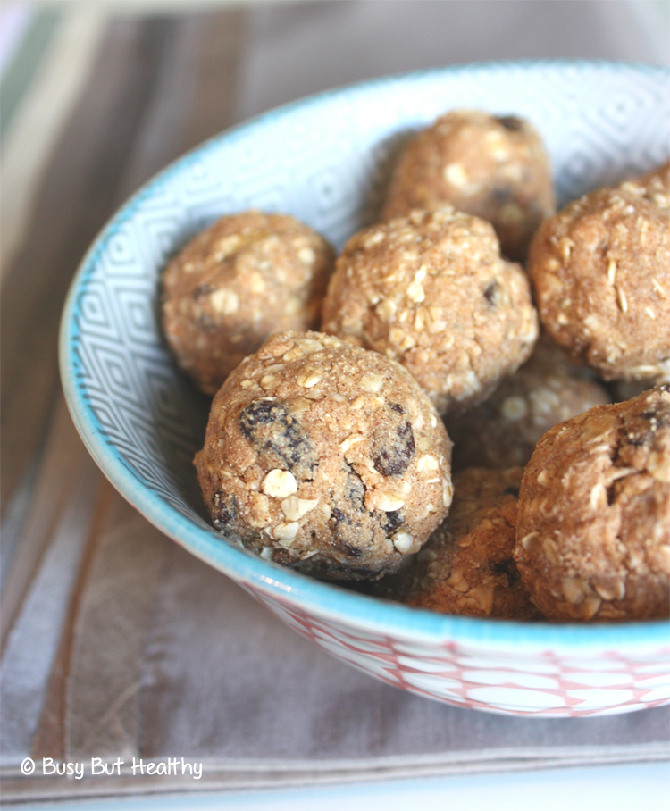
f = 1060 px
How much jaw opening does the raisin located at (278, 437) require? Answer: roughly 0.3 in
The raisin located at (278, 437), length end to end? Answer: 0.5 in or so.
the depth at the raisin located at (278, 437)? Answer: Maybe 6.1 in.
